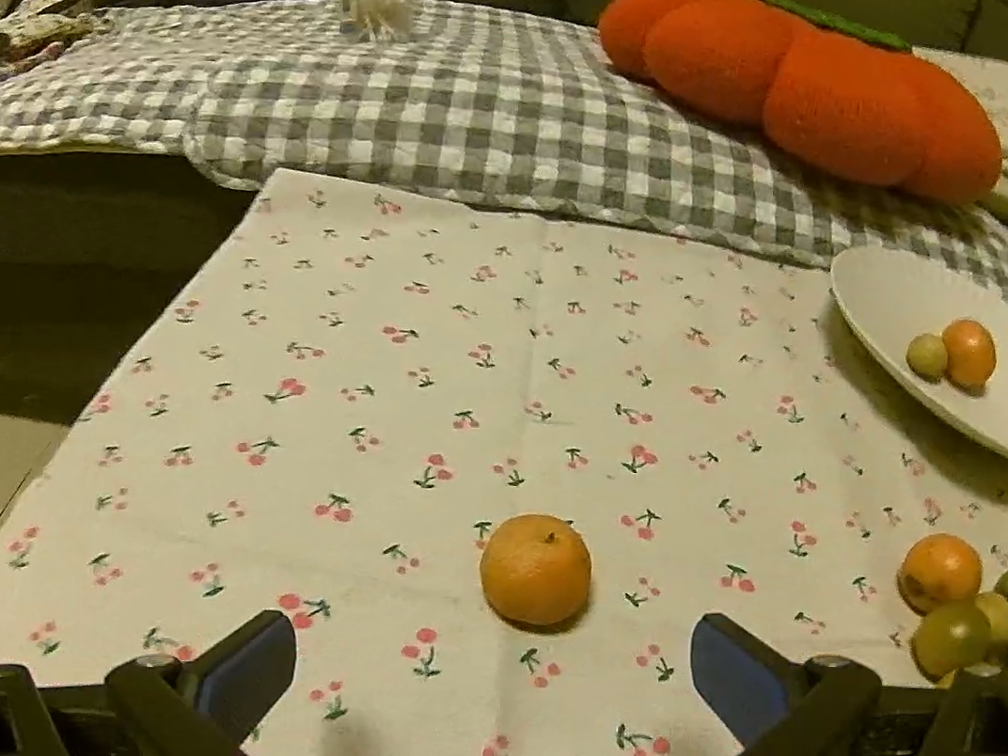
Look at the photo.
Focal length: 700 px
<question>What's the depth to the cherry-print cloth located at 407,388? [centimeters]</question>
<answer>29.9 centimeters</answer>
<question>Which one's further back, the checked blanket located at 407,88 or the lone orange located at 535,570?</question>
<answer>the checked blanket</answer>
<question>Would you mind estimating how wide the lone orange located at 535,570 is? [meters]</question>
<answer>0.036 meters</answer>
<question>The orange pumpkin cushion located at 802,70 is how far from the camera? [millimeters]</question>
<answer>392 millimeters</answer>
